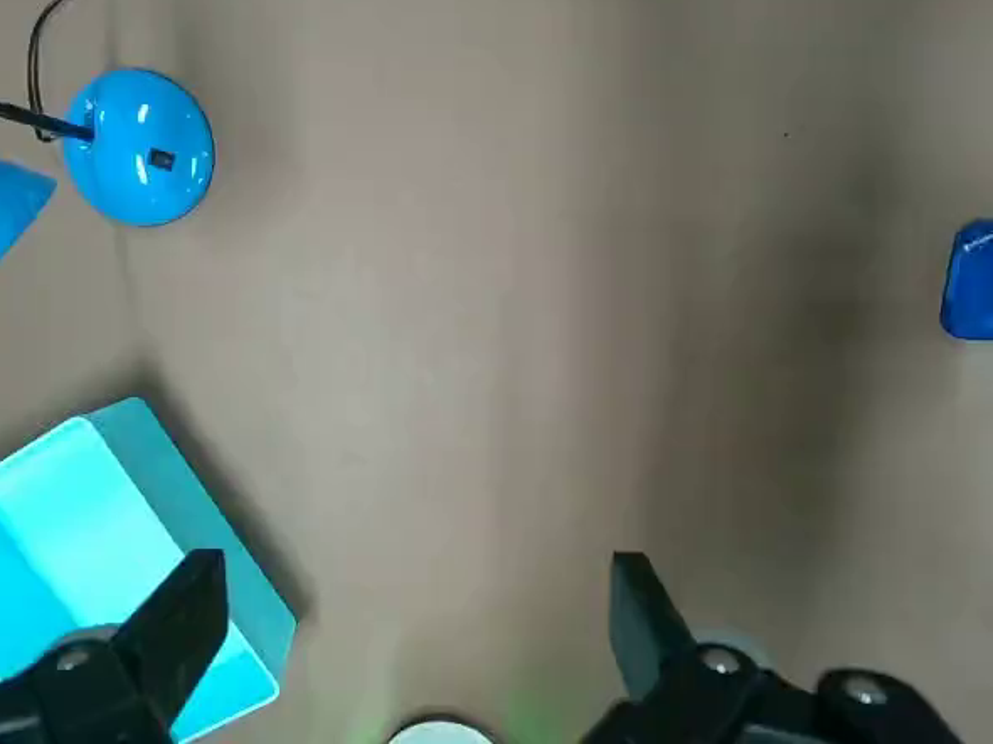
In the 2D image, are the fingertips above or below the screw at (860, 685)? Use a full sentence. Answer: The fingertips appear above the screw at (860, 685) in the 2D image.
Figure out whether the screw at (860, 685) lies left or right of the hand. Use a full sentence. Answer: Relative to the end effector, the screw at (860, 685) falls on the right.
